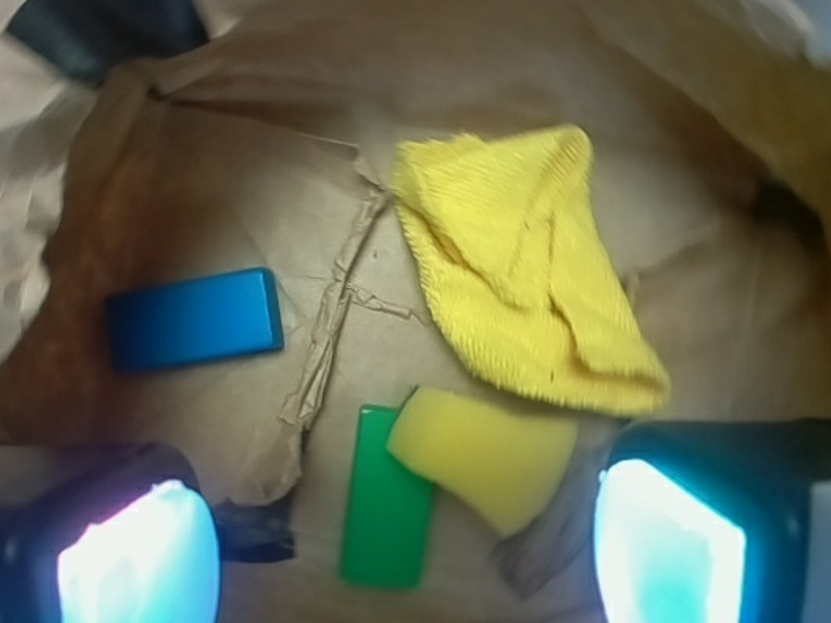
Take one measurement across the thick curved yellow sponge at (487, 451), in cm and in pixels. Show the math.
Physical size ~ 5.6 cm
Edge pixels: (402, 409), (556, 486)
Size in pixels = sqrt((556 - 402)**2 + (486 - 409)**2) = 172 px
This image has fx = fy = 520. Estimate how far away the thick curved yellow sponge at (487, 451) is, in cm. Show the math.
Depth = focal length * physical size / size in pixels = 520 * 5.6 / 172 = 16.9 cm
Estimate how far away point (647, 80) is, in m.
0.175
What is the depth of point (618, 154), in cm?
18.8
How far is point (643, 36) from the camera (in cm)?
13.8
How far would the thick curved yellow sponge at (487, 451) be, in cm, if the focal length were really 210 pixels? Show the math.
Depth = focal length * physical size / size in pixels = 210 * 5.6 / 172 = 6.8 cm
